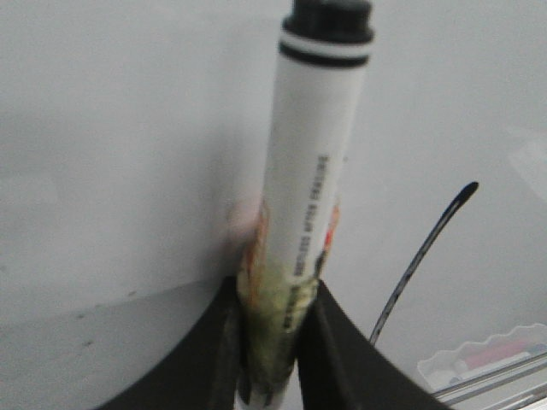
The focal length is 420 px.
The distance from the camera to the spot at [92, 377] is 5 in.
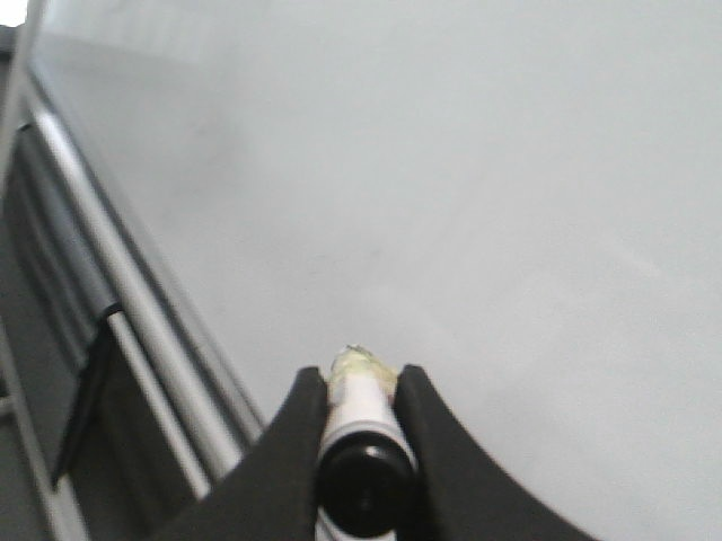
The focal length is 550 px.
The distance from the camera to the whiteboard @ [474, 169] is 10 in.
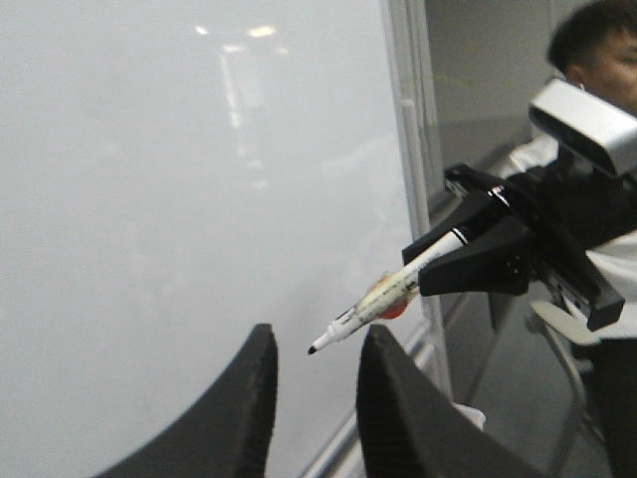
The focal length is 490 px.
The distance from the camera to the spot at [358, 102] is 22 in.
